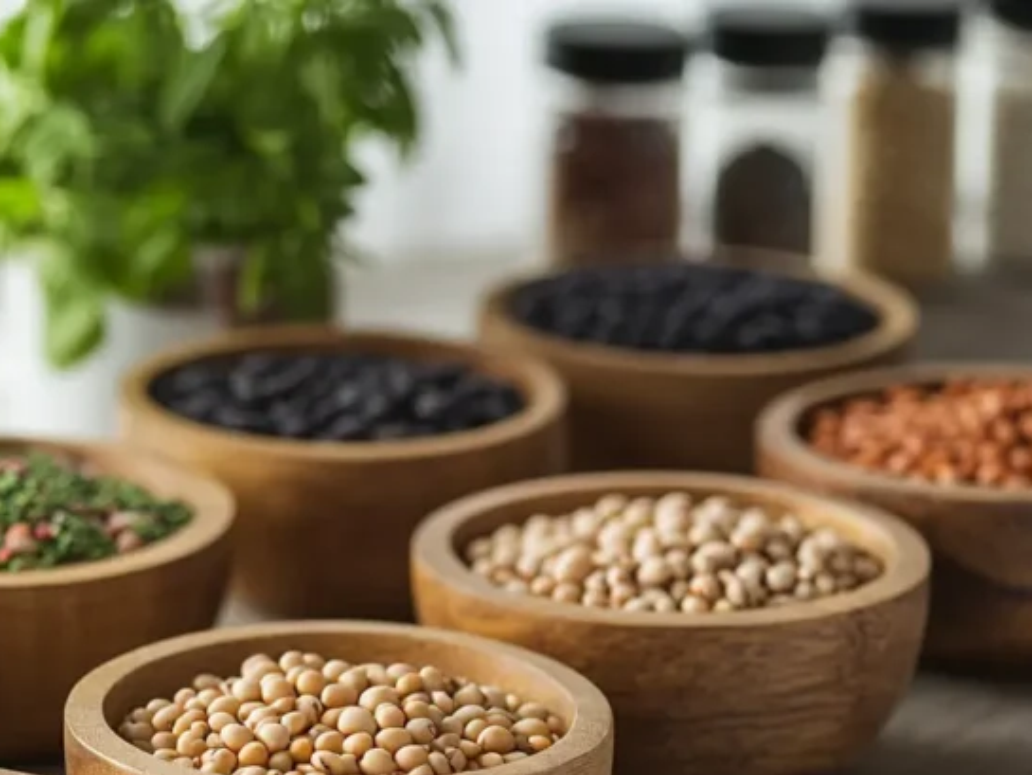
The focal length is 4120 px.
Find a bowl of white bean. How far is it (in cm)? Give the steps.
Pixel: (695, 620)
Endpoints: (417, 542), (909, 681)
Size in the image = sqrt((909 - 417)^2 + (681 - 542)^2) = 511 px
Physical size: about 13.1 cm
Distance from the camera = focal length * physical size / size in the image = 4120 * 13.1 / 511 = 105.6 cm
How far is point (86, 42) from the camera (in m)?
1.300
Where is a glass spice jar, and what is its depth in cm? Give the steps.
Pixel: (614, 139)
Endpoints: (610, 254), (620, 21)
Size in the image = sqrt((620 - 610)^2 + (254 - 21)^2) = 233 px
Physical size: about 8.5 cm
Distance from the camera = focal length * physical size / size in the image = 4120 * 8.5 / 233 = 150.3 cm
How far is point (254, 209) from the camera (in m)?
1.297
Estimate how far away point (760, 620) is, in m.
1.025
